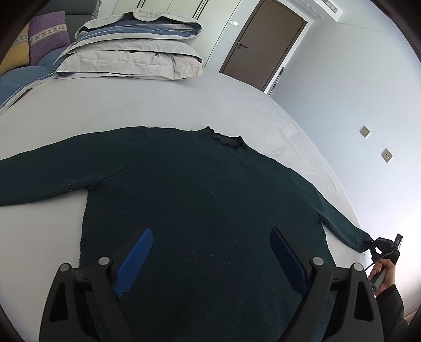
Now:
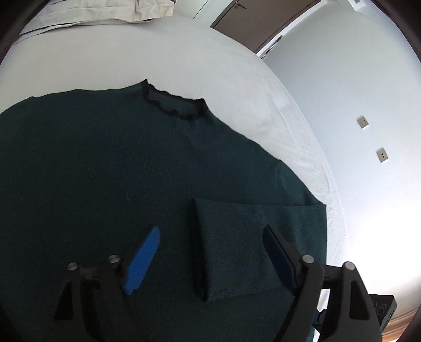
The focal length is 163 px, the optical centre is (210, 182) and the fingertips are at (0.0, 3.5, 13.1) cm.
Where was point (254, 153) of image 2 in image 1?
[273, 164]
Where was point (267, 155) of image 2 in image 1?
[282, 166]
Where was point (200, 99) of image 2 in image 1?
[238, 136]
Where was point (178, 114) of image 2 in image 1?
[229, 145]
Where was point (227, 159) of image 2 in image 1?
[259, 167]
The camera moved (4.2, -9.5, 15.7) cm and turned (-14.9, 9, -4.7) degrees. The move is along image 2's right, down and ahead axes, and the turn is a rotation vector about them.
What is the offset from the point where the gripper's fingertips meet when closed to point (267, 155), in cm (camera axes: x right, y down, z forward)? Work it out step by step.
Same point in image 1: (282, 166)
Lens distortion: small
Without the rotation = (282, 166) rotated by (14.9, -9, 4.7) degrees = (259, 128)
Disparity in y = 128 - 155 = -27 px
Pixels from centre = 128 - 182 = -54 px
Depth = (focal length * move down - pixels from centre * move ahead) / disparity = (163 * (-9.5) - (-54) * 15.7) / (-27) = (-1548.5 - (-847.8)) / (-27) = -700.7 / (-27) = 26.0 cm
Right of the camera ≈ 9.7 cm
Down from the camera ≈ -4.6 cm
From the fingertips = (right, down, depth) - fingertips = (9.7, -4.6, 26.0) - (0.0, 3.5, 13.1) = (9.7, -8.1, 12.9) cm
Is that point where the fingertips would close? no
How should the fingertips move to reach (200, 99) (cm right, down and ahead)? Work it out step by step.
Same point in image 1: (238, 136)
Lens distortion: too large to triangulate
Depth by eye ≈ 22.1 cm
Right of the camera ≈ -1.4 cm
Down from the camera ≈ -12.5 cm
From the fingertips = (right, down, depth) - fingertips = (-1.4, -12.5, 22.1) - (0.0, 3.5, 13.1) = (-1.4, -16.0, 9.0) cm
Is that point where the fingertips would close? no
